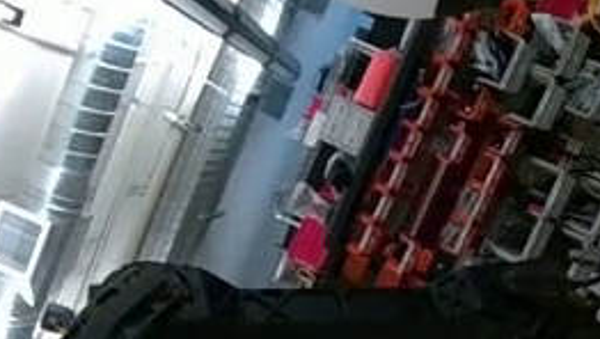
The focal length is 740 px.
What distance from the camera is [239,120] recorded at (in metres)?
5.243

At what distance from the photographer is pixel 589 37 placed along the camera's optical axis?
2044 millimetres

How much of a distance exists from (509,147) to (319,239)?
661 millimetres

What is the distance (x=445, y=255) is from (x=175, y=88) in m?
2.845

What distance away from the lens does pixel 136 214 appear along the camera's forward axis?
4.864 meters

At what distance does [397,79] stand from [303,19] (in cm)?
301.8

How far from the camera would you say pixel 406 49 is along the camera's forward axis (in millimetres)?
2178

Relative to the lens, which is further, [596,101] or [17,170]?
[17,170]

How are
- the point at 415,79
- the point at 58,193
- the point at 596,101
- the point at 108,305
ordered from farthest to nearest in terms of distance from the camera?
the point at 58,193
the point at 415,79
the point at 596,101
the point at 108,305

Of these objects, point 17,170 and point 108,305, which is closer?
point 108,305

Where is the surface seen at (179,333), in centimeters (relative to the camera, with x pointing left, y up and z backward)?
(7.3, -10.1, -46.2)

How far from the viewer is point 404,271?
2317mm

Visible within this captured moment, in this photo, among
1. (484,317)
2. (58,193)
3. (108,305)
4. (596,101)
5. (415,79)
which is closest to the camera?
(108,305)

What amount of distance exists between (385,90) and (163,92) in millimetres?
2672

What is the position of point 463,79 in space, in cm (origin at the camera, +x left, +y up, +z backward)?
(-47.9, 26.2, -216.1)

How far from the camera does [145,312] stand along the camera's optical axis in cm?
46.6

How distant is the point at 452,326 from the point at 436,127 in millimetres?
1695

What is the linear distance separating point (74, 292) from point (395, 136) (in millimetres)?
3004

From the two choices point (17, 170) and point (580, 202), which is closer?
point (580, 202)

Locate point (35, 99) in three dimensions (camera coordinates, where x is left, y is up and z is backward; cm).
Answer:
(132.8, 33.9, -410.2)

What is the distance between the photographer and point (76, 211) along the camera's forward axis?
4337 mm

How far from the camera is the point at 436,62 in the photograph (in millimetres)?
2167

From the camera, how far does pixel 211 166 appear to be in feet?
16.815
